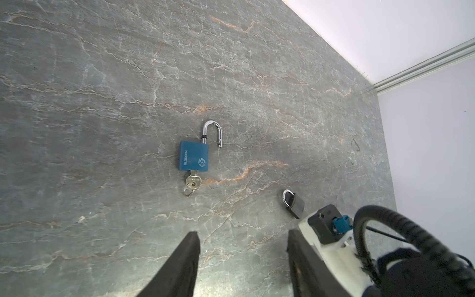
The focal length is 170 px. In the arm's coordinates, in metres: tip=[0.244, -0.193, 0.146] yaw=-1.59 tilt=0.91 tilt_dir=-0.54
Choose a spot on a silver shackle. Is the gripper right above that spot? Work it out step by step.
Silver shackle: at (210, 122)
Where the gripper would land: (178, 220)
Error right in the image ~ 0.032 m
Error up in the image ~ 0.126 m
Image right, in the arm's axes = (cos(yaw), sin(yaw)) = (cos(-1.59), sin(-1.59)) = (-0.019, -1.000)
Image up, in the arm's axes = (-sin(yaw), cos(yaw)) = (1.000, -0.019)
Move = error right * image right + error up * image up = 0.032 * (-0.019, -1.000) + 0.126 * (1.000, -0.019) = (0.125, -0.034) m
Target = tip + move = (0.244, -0.193) + (0.125, -0.034) = (0.369, -0.227) m
Distance to move = sqrt(0.125**2 + (-0.034)**2) = 0.130 m
Lined up (within 0.02 m)? 0.130 >= 0.02, so no
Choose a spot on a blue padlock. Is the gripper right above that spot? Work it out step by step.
Blue padlock: at (193, 151)
Where the gripper would land: (178, 220)
Error right in the image ~ 0.008 m
Error up in the image ~ 0.078 m
Image right, in the arm's axes = (cos(yaw), sin(yaw)) = (cos(-1.59), sin(-1.59)) = (-0.019, -1.000)
Image up, in the arm's axes = (-sin(yaw), cos(yaw)) = (1.000, -0.019)
Move = error right * image right + error up * image up = 0.008 * (-0.019, -1.000) + 0.078 * (1.000, -0.019) = (0.078, -0.009) m
Target = tip + move = (0.244, -0.193) + (0.078, -0.009) = (0.322, -0.202) m
Distance to move = sqrt(0.078**2 + (-0.009)**2) = 0.079 m
Lined up (within 0.02 m)? 0.079 >= 0.02, so no
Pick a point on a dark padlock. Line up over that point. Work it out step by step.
Dark padlock: at (294, 203)
Where the gripper would land: (178, 220)
Error right in the image ~ 0.191 m
Error up in the image ~ 0.016 m
Image right, in the arm's axes = (cos(yaw), sin(yaw)) = (cos(-1.59), sin(-1.59)) = (-0.019, -1.000)
Image up, in the arm's axes = (-sin(yaw), cos(yaw)) = (1.000, -0.019)
Move = error right * image right + error up * image up = 0.191 * (-0.019, -1.000) + 0.016 * (1.000, -0.019) = (0.012, -0.191) m
Target = tip + move = (0.244, -0.193) + (0.012, -0.191) = (0.256, -0.384) m
Distance to move = sqrt(0.012**2 + (-0.191)**2) = 0.191 m
Lined up already (within 0.02 m)? 0.191 >= 0.02, so no
